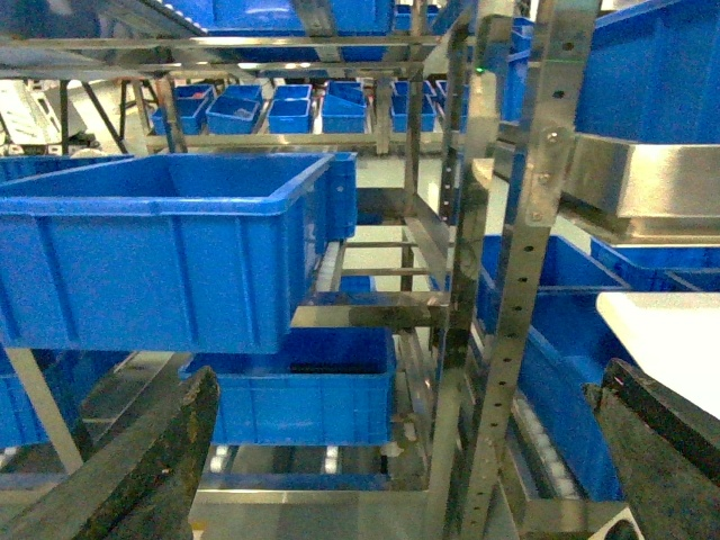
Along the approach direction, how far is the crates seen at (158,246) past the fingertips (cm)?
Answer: ~33.0cm
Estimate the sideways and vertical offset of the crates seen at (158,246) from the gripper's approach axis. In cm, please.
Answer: Left by 21.6cm / down by 12.9cm
